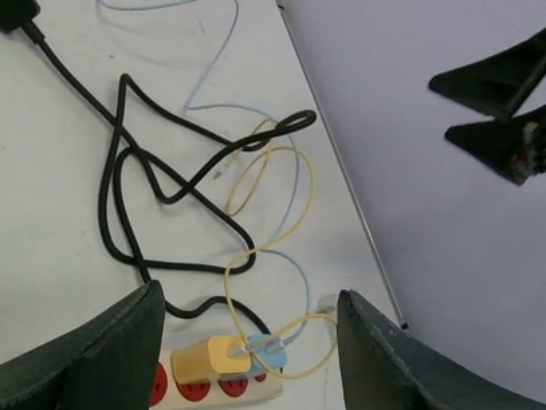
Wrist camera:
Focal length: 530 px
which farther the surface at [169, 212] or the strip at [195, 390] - the surface at [169, 212]
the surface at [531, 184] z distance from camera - 76 centimeters
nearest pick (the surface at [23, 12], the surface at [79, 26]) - the surface at [23, 12]
